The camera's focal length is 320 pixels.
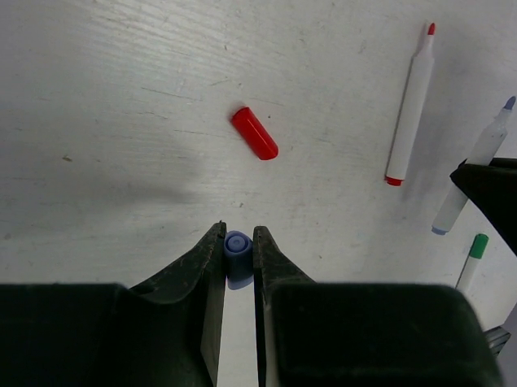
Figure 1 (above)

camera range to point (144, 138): 14.9 cm
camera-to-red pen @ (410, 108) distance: 22.4 cm
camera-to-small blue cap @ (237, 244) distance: 12.7 cm
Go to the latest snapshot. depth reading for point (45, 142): 12.9 cm
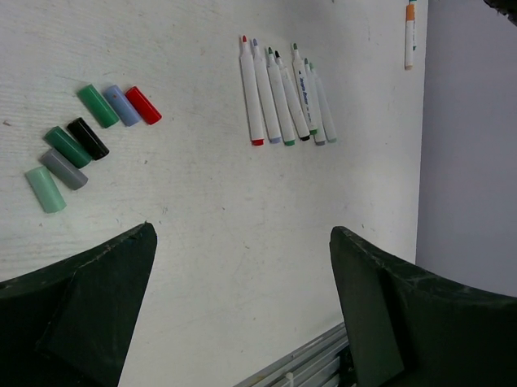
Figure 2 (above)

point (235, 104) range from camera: 32.8 cm
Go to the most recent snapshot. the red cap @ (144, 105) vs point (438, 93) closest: The red cap @ (144, 105)
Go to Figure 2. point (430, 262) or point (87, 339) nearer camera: Point (87, 339)
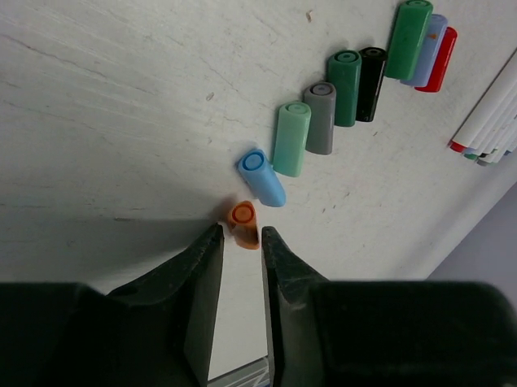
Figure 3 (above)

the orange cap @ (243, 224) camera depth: 14.1 cm
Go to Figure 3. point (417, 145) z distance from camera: 23.3 cm
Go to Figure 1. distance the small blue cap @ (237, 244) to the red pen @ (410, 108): 17.0 cm
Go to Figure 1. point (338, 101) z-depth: 19.8 cm
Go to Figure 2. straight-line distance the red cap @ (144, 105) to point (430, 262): 75.8 cm
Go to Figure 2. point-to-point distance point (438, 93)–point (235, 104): 62.7 cm
